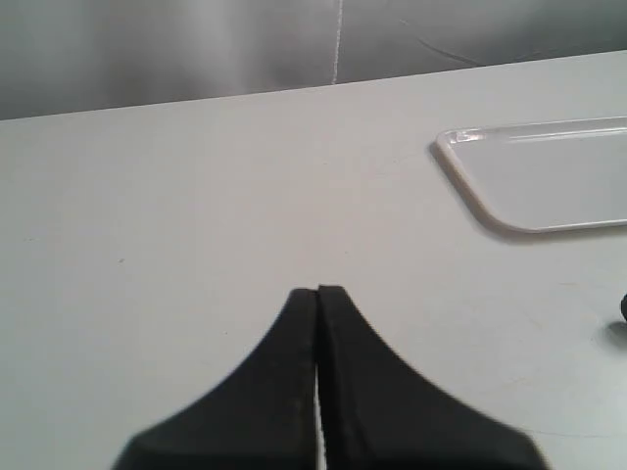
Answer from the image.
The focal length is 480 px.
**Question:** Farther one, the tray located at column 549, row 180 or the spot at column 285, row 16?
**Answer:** spot at column 285, row 16

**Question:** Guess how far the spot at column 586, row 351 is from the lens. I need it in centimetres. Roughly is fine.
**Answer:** 31

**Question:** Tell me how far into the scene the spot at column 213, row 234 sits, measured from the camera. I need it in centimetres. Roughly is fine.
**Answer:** 42

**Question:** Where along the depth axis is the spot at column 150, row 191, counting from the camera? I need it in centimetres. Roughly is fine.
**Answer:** 48

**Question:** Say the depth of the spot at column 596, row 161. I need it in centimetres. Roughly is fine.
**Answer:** 46

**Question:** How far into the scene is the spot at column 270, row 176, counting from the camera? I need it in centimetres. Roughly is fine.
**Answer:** 48

